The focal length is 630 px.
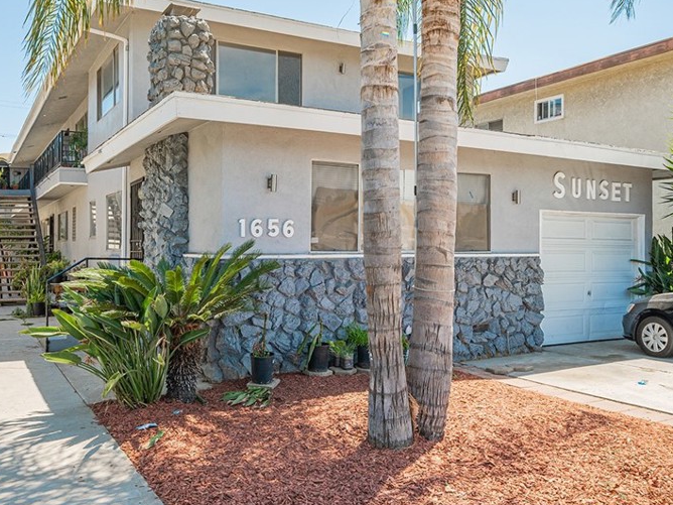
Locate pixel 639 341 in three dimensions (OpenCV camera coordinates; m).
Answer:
(4.92, 1.44, 10.21)

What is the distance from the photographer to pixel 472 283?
982cm

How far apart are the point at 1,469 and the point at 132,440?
102cm

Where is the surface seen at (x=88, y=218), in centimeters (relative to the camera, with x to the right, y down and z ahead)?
(-630, -87, 1597)

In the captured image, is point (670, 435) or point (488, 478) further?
point (670, 435)

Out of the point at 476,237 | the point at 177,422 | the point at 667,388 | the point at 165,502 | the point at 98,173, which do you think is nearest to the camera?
the point at 165,502

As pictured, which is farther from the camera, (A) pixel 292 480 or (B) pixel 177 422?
(B) pixel 177 422

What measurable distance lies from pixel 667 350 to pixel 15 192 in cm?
1983

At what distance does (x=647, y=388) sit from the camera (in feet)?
25.3

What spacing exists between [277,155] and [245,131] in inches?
20.9

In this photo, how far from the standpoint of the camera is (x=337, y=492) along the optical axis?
427 centimetres

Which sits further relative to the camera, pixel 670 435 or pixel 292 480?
pixel 670 435

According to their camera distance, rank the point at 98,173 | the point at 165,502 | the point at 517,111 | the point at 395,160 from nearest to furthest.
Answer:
the point at 165,502
the point at 395,160
the point at 98,173
the point at 517,111

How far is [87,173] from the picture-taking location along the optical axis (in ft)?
50.4

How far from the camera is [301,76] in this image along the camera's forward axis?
12.4m

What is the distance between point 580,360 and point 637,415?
3261mm

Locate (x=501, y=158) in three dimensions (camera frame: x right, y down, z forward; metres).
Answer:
(2.69, -1.53, 10.23)

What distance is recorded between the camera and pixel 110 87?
13066 mm

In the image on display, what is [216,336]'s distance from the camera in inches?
311

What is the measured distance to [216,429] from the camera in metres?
5.69

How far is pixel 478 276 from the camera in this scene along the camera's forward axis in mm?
9916

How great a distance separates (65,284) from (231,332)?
1.99m

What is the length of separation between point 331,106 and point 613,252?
6.13 meters
